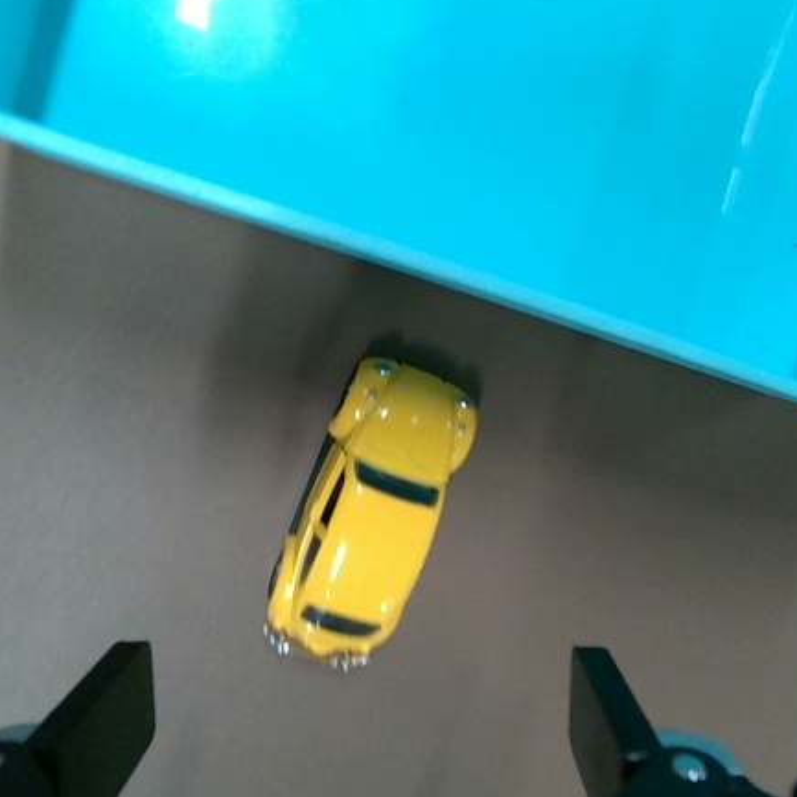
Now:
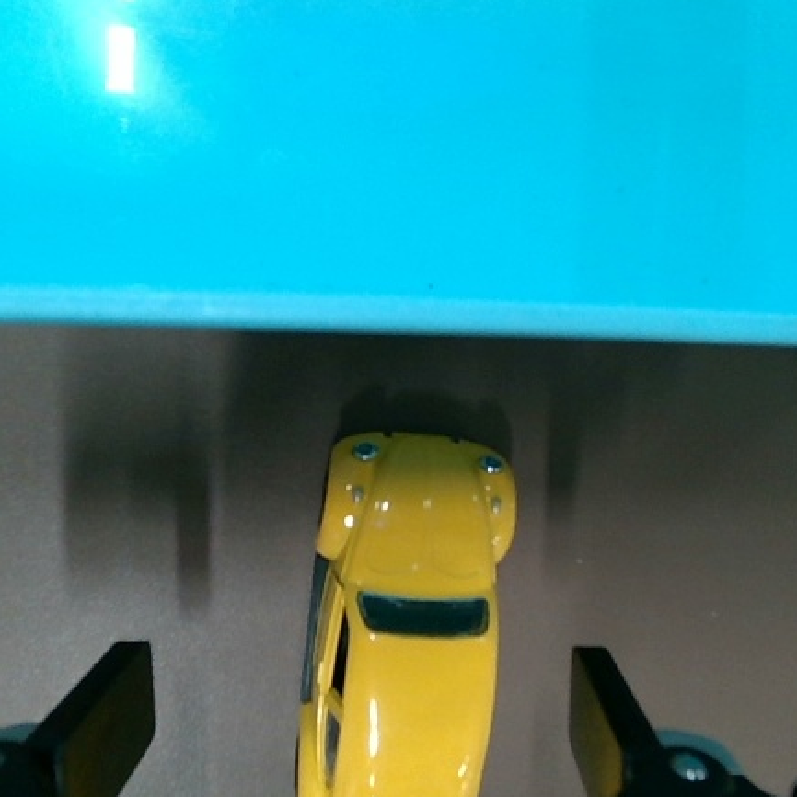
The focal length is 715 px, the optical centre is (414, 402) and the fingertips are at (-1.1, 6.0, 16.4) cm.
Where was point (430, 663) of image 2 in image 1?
[393, 517]
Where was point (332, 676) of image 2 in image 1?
[322, 512]
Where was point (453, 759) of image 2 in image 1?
[389, 586]
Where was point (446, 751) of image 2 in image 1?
[386, 578]
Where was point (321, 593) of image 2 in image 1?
[323, 460]
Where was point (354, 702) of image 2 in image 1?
[335, 529]
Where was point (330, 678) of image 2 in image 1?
[320, 513]
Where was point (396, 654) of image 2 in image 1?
[372, 504]
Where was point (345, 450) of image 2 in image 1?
[369, 364]
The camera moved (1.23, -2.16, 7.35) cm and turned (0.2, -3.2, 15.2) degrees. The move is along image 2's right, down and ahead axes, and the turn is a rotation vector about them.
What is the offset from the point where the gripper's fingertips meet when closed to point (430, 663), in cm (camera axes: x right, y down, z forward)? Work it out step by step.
Match in image 1: (393, 517)
Lens distortion: small
Corrected for the turn = (393, 517) rotated by (-0.2, 3.2, -15.2) degrees = (464, 516)
Disparity in y = 516 − 663 = -147 px
Pixels from centre = 516 − 402 = 114 px
Depth = (focal length × move down − pixels from centre × move ahead) ÷ disparity = (715 × (-2.16) − 114 × 7.35) ÷ (-147) = (-1544.4 − 837.9) ÷ (-147) = -2382.3 ÷ (-147) = 16.2 cm
Right of the camera = (x − centre x) × depth ÷ focal length = (430 − 414) × 16.2 ÷ 715 = 0.4 cm
Down from the camera = (y − centre y) × depth ÷ focal length = (663 − 402) × 16.2 ÷ 715 = 5.9 cm
From the fingertips = (right, down, depth) − fingertips = (0.4, 5.9, 16.2) − (-1.1, 6.0, 16.4) = (1.5, -0.1, -0.2) cm
Between the fingers? yes
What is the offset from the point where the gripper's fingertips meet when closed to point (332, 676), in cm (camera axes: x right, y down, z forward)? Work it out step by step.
Match in image 1: (322, 512)
Lens distortion: small
Corrected for the turn = (322, 512) rotated by (-0.2, 3.2, -15.2) degrees = (394, 529)
Disparity in y = 529 − 676 = -147 px
Pixels from centre = 529 − 402 = 127 px
Depth = (focal length × move down − pixels from centre × move ahead) ÷ disparity = (715 × (-2.16) − 127 × 7.35) ÷ (-147) = (-1544.4 − 933.45) ÷ (-147) = -2477.85 ÷ (-147) = 16.9 cm
Right of the camera = (x − centre x) × depth ÷ focal length = (332 − 414) × 16.9 ÷ 715 = -1.9 cm
Down from the camera = (y − centre y) × depth ÷ focal length = (676 − 402) × 16.9 ÷ 715 = 6.5 cm
From the fingertips = (right, down, depth) − fingertips = (-1.9, 6.5, 16.9) − (-1.1, 6.0, 16.4) = (-0.8, 0.5, 0.5) cm
Between the fingers? yes
